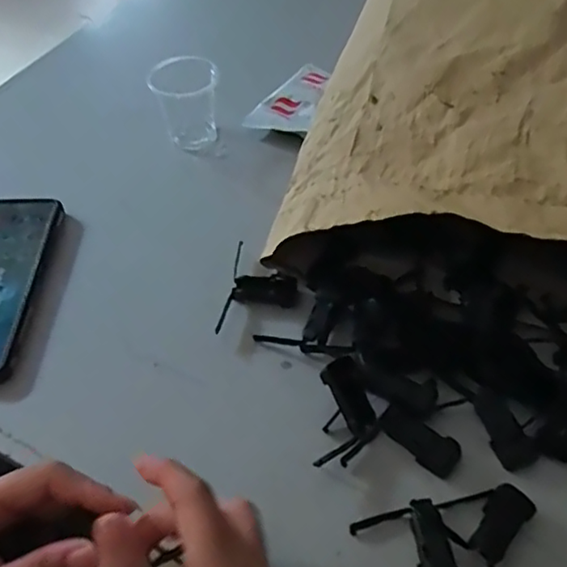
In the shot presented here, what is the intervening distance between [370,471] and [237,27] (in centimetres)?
72.7

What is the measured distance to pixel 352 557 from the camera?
1.088 ft

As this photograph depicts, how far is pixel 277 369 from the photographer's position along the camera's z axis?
16.03 inches

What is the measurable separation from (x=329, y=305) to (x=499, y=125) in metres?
0.17

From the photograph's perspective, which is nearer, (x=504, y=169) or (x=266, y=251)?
(x=504, y=169)

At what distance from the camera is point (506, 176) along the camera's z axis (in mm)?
380

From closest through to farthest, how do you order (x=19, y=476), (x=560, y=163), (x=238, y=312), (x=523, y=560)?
1. (x=19, y=476)
2. (x=523, y=560)
3. (x=560, y=163)
4. (x=238, y=312)

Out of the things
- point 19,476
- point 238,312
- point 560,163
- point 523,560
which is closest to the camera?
point 19,476

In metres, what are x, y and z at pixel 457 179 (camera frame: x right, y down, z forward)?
(0.113, -0.068, 0.390)

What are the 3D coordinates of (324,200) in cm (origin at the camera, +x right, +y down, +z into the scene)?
(2.9, -5.9, 42.2)

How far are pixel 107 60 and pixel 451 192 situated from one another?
570 mm

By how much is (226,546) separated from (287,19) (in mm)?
833

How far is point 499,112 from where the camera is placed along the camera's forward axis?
1.372ft

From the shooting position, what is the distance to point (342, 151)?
43.1cm

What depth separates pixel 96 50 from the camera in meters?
0.74

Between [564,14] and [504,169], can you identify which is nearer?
[504,169]

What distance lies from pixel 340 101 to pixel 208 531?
342mm

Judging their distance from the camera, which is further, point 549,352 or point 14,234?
point 14,234

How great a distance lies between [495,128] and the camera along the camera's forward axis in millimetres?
409

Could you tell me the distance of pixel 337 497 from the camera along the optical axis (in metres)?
0.35

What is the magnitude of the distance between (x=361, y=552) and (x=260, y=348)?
0.475 ft

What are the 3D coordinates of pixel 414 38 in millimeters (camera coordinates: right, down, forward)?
(105, -197, 479)

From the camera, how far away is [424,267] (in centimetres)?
43.2
